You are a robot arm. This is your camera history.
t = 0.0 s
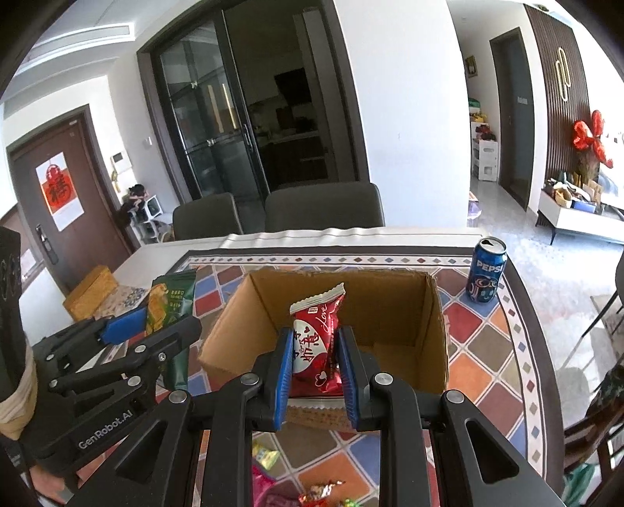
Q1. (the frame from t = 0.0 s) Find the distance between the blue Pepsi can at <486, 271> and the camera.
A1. ~0.319 metres

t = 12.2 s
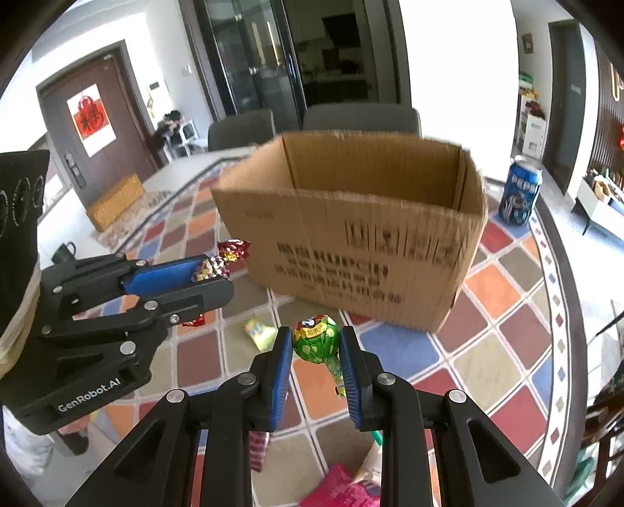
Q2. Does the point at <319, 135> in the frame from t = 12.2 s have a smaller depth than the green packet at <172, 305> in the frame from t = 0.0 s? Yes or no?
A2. No

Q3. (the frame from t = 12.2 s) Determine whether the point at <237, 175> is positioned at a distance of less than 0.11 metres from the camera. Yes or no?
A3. No

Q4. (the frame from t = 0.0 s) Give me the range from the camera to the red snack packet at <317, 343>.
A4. ~0.108 metres

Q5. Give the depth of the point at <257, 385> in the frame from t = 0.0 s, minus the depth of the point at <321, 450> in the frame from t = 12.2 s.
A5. -0.098 metres

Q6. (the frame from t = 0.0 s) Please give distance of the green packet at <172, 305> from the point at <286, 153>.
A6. ~3.484 metres

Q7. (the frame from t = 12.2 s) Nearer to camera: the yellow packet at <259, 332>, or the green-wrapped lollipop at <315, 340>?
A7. The green-wrapped lollipop

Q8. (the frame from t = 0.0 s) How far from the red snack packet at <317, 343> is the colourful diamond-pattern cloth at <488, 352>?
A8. ~0.332 metres

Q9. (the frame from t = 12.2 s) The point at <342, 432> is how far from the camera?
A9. ~0.180 metres

